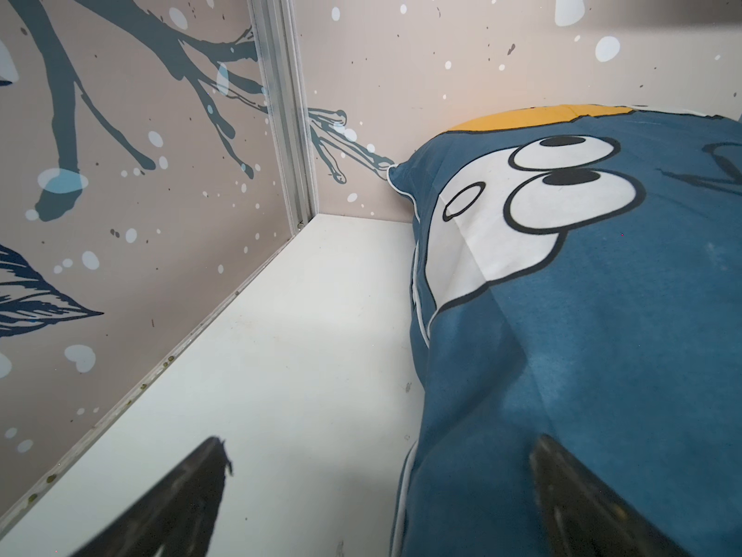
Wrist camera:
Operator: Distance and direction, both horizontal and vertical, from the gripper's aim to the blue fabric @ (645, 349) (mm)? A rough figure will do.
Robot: 82 millimeters right, then 26 millimeters up.
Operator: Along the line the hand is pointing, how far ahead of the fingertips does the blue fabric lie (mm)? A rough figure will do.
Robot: 12 millimeters.
